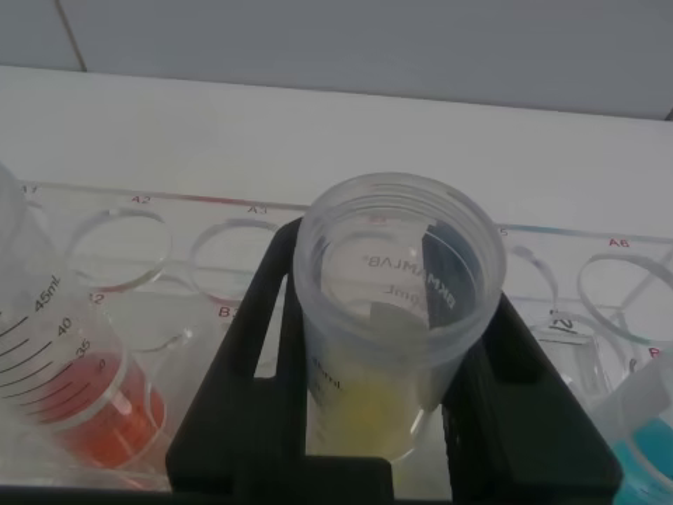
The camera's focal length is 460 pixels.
The actual distance between point column 209, row 436 and point column 133, row 61 is close to 30.6 cm.
A straight line from point column 98, row 479 to point column 317, row 171 would be 17.8 cm long.
The camera is separated from point column 488, row 469 by 7.0 cm.
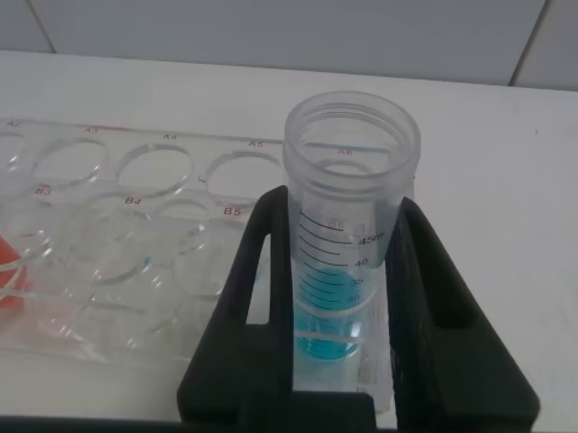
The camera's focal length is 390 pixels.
The actual distance between point column 180, row 119 and point column 152, row 212 is close to 9.4 cm.
A straight line from point column 290, row 77 to point column 489, row 273 would be 21.3 cm long.
The camera is separated from point column 152, row 212 by 22.2 cm.
